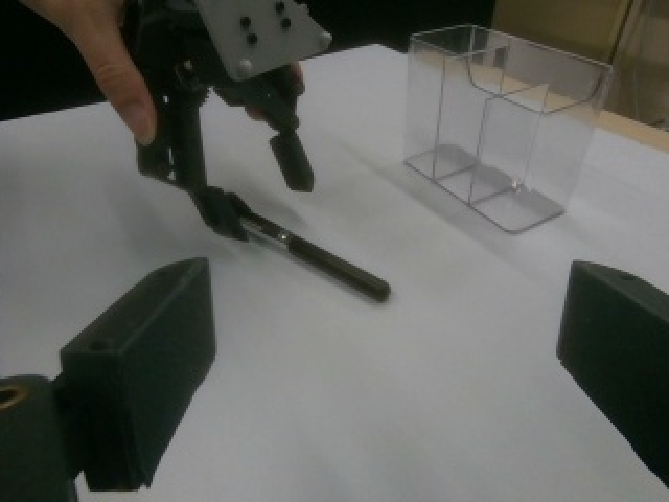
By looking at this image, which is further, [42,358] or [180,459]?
[42,358]

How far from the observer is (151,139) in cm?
24.1

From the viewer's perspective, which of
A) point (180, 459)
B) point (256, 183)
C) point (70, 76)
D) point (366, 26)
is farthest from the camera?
point (366, 26)

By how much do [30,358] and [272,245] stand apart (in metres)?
0.147

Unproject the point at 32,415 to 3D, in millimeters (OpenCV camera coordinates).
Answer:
(-38, 20, 57)

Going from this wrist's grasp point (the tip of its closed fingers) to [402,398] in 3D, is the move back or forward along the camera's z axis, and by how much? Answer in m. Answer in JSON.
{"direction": "forward", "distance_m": 0.102}

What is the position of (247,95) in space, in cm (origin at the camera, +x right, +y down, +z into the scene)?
(-5.1, -9.2, 26.9)

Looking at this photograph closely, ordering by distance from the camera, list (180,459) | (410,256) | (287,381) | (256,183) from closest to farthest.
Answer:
(180,459) → (287,381) → (410,256) → (256,183)

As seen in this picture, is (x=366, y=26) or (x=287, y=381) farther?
(x=366, y=26)

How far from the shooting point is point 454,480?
18.4 cm

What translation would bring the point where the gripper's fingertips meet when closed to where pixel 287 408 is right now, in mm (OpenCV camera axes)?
(-34, 67, 100)

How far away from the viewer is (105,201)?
35.1 cm

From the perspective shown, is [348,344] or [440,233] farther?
[440,233]

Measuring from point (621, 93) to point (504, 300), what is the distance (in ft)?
5.520

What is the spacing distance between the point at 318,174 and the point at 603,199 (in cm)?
22.0

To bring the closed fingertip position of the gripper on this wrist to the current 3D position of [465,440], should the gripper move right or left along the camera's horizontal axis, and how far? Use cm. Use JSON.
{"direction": "right", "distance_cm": 4.6}

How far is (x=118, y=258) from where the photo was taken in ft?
0.984

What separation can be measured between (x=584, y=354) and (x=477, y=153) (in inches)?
9.12

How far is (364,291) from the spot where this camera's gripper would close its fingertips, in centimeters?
15.4

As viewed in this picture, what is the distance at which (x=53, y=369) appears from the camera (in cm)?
23.3

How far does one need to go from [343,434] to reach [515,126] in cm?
19.8

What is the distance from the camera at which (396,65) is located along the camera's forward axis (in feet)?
1.893

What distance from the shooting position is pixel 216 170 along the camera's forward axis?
384 mm

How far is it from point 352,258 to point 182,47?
153 millimetres

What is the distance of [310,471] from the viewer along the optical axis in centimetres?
18.9

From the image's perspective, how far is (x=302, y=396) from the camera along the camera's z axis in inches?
8.54

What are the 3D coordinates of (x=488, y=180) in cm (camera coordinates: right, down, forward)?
(10.4, -4.7, 30.4)
